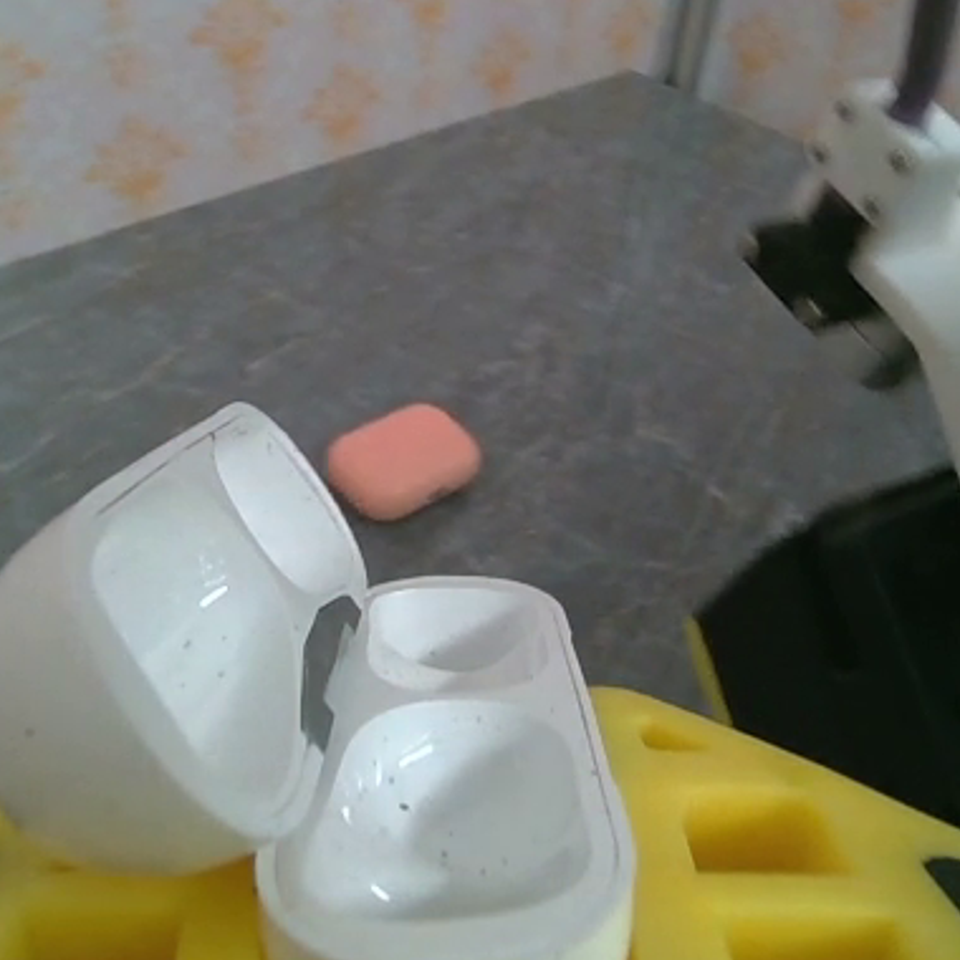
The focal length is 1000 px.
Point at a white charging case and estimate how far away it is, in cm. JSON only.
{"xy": [193, 693], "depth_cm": 6.0}
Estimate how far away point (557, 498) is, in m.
0.42
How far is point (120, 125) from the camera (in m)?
0.53
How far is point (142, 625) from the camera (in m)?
0.06
